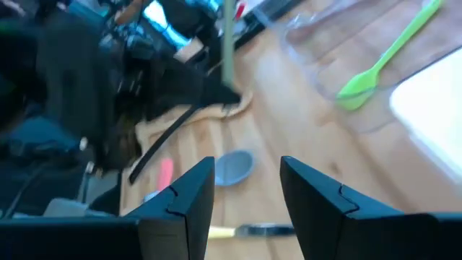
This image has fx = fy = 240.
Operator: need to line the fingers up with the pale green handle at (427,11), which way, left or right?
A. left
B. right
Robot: B
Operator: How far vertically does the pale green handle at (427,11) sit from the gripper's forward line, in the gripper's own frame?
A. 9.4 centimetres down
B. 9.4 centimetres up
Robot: B
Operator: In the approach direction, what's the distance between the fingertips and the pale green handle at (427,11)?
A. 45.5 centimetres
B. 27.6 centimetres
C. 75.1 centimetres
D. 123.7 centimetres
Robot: B
